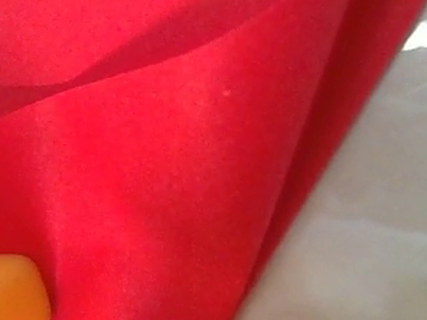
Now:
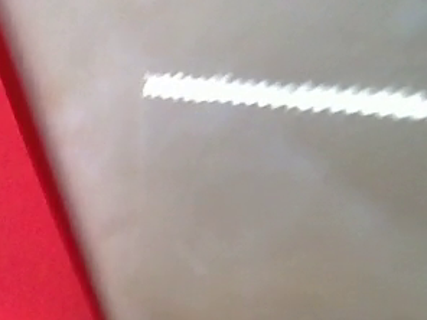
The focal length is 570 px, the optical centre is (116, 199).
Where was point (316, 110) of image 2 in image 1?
out of view
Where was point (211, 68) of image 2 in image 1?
out of view
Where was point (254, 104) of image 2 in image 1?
out of view
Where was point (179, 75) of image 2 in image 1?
out of view
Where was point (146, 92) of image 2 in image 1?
out of view
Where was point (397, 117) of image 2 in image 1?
out of view
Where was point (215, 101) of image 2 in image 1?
out of view
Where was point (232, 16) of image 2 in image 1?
out of view
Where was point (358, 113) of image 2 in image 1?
out of view
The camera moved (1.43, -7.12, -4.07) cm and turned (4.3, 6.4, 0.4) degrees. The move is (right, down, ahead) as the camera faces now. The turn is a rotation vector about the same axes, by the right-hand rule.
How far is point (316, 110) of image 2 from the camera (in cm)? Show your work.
Match in image 1: out of view, so can't triangulate
Depth ≈ 6.7 cm
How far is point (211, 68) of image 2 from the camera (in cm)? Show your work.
Match in image 1: out of view, so can't triangulate
Depth ≈ 7.4 cm
